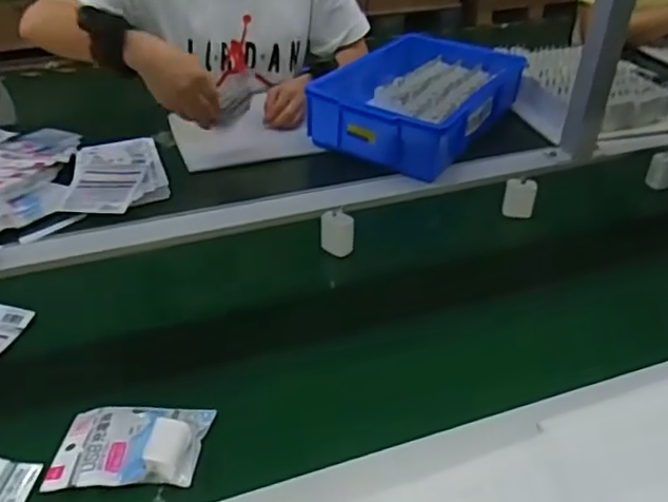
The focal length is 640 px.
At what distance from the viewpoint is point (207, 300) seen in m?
0.88

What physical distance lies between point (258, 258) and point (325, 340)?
5.83 inches

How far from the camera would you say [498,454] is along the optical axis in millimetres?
591

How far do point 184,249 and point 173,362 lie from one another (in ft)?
0.51

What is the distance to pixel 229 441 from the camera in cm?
81.3

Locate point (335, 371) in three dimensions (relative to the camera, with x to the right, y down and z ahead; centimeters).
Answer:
(0.2, 16.1, 85.5)

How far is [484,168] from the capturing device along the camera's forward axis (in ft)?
3.31

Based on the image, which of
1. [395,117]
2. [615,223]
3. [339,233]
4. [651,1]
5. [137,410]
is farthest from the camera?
[651,1]

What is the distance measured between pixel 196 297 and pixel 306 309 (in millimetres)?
151

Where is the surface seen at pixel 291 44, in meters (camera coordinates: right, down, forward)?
(-0.080, -0.388, 1.211)

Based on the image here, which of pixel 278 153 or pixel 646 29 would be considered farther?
pixel 646 29

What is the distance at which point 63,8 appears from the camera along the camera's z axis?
924 mm

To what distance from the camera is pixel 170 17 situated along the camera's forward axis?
1.10m

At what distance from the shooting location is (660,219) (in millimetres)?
1036

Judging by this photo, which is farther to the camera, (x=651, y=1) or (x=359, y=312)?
(x=651, y=1)

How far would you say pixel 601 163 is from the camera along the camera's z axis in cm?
101.4

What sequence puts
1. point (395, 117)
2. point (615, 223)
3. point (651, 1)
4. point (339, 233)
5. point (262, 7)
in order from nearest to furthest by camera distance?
point (339, 233) → point (395, 117) → point (615, 223) → point (262, 7) → point (651, 1)

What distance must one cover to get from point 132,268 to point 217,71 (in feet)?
1.58

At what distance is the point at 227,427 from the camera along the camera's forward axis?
2.697ft

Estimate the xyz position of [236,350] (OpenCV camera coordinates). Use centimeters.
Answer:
(-13.2, 13.5, 86.9)

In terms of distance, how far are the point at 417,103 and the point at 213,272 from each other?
0.43 meters

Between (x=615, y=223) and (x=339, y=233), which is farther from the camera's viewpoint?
(x=615, y=223)

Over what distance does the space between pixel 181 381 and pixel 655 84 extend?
932 mm
